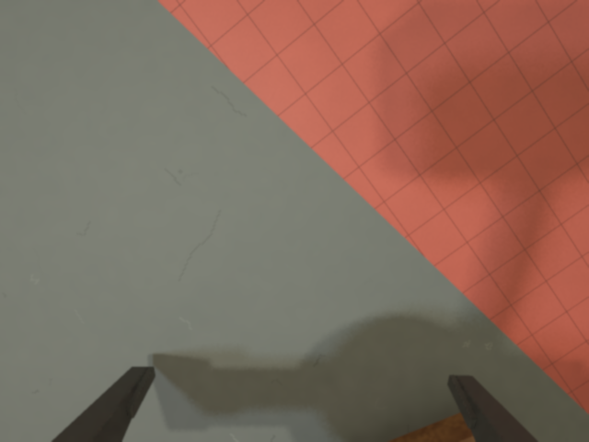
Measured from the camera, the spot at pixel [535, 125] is 12.4 cm away.
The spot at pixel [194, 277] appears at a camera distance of 13.1 cm.
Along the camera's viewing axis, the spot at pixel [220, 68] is 11.9 cm out.
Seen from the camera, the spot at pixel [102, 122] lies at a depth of 12.1 cm.
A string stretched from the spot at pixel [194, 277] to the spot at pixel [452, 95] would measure 11.3 cm.
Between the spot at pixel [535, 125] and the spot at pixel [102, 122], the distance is 15.2 cm.
